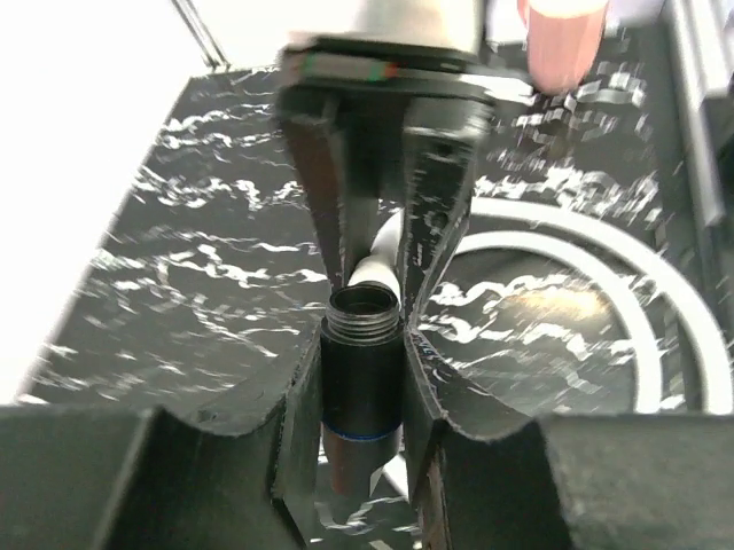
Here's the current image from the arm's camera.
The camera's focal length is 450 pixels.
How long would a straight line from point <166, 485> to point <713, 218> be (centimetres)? 53.4 cm
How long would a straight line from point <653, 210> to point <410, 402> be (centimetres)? 45.5 cm
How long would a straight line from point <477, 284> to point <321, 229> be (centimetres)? 31.3 cm
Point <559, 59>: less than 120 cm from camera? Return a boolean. true
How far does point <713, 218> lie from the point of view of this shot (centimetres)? 42.9 cm
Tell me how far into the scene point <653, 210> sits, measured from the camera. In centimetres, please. 45.1 cm
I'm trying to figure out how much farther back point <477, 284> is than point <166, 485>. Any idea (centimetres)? 42.6 cm
